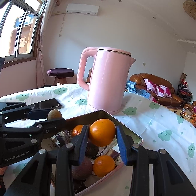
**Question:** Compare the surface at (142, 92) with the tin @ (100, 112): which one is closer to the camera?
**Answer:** The tin @ (100, 112)

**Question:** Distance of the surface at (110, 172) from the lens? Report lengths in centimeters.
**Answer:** Around 10.3 cm

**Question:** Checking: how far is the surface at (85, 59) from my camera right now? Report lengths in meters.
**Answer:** Around 0.318 m

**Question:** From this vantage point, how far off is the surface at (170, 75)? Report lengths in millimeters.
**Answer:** Around 2757 mm

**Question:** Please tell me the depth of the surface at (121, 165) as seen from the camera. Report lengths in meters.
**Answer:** Around 0.121 m

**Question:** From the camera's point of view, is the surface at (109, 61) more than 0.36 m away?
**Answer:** No

